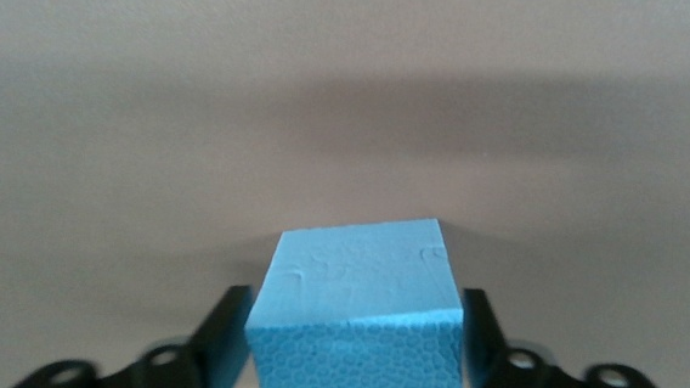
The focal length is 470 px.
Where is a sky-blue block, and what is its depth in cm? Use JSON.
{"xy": [355, 322], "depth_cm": 12.7}
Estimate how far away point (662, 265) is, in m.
0.189
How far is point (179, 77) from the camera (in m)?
0.163
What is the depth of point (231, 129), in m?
0.168
